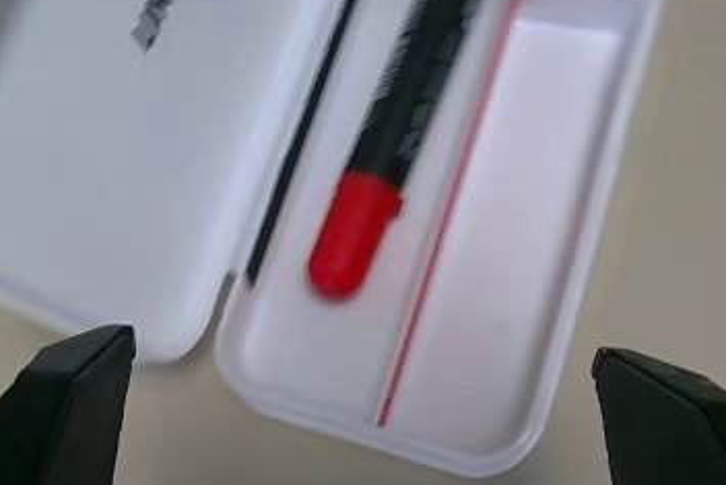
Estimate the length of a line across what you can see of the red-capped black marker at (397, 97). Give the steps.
Physical size: about 1.7 cm
Endpoints: (376, 89), (433, 112)
Size in pixels = sqrt((433 - 376)^2 + (112 - 89)^2) = 61 px
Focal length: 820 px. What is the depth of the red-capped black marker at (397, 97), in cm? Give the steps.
Distance = focal length * physical size / size in pixels = 820 * 1.7 / 61 = 22.9 cm
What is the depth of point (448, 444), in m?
0.196
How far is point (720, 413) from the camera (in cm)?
9.4
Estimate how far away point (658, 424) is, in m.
0.103
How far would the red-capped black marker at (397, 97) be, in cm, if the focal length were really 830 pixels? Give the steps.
Distance = focal length * physical size / size in pixels = 830 * 1.7 / 61 = 23.1 cm
